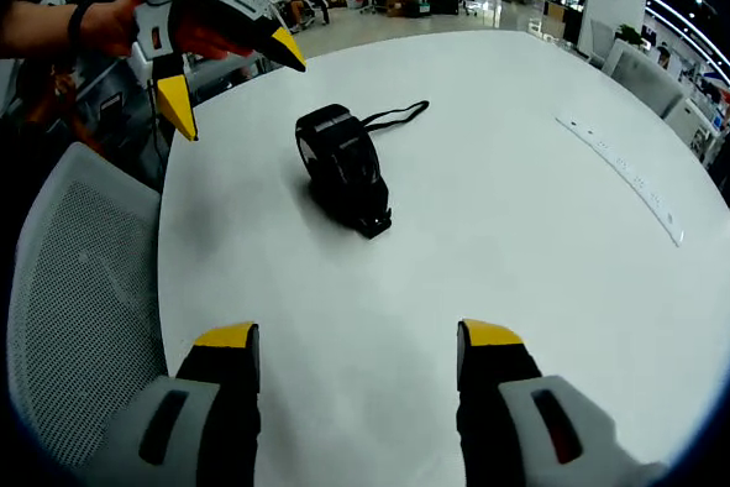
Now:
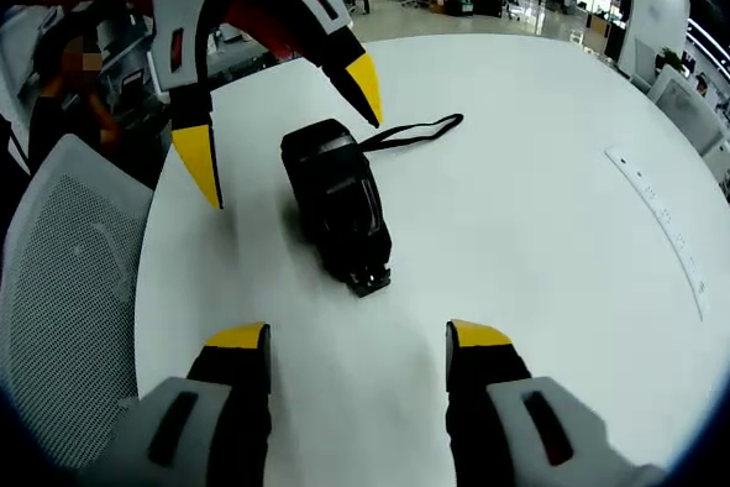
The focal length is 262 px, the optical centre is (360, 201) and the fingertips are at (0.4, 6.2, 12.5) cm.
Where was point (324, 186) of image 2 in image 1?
[337, 143]
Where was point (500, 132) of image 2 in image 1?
[463, 113]
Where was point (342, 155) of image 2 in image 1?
[349, 122]
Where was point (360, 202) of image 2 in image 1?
[365, 153]
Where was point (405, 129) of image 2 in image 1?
[382, 115]
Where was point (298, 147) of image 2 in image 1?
[313, 123]
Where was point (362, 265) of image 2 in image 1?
[367, 212]
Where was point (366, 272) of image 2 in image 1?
[371, 217]
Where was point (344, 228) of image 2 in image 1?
[355, 172]
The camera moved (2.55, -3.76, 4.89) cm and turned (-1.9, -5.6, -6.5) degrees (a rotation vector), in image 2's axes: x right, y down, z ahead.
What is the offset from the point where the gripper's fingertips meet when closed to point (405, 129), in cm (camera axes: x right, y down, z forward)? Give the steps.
In image 1: (382, 115)
Lens distortion: small
With the camera's turn undone = (382, 115) rotated by (1.9, 5.6, 6.5) degrees = (419, 109)
Parallax in y = 109 - 129 = -20 px
Pixels from centre = 109 - 201 = -92 px
Depth = (focal length * move down - pixels from centre * move ahead) / parallax = (262 * (-3.76) - (-92) * 4.89) / (-20) = (-985.12 - (-449.88)) / (-20) = -535.24 / (-20) = 26.8 cm
Right of the camera: about 4.8 cm
Down from the camera: about -7.7 cm
From the fingertips = (right, down, depth) - fingertips = (4.8, -7.7, 26.8) - (0.4, 6.2, 12.5) = (4.4, -13.9, 14.3) cm
Between the fingers? no
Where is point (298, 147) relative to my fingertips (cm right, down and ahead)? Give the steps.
In image 1: (313, 123)
Lens distortion: small
With the camera's turn undone = (313, 123) rotated by (1.9, 5.6, 6.5) degrees = (348, 111)
Parallax in x = 348 - 298 = 50 px
Pixels from centre = 348 - 360 = -12 px
Depth = (focal length * move right - pixels from centre * move ahead) / parallax = (262 * 2.55 - (-12) * 4.89) / 50 = (668.1 - (-58.68)) / 50 = 726.78 / 50 = 14.5 cm
Right of the camera: about -3.6 cm
Down from the camera: about -3.1 cm
From the fingertips = (right, down, depth) - fingertips = (-3.6, -3.1, 14.5) - (0.4, 6.2, 12.5) = (-4.0, -9.3, 2.0) cm
Between the fingers? no
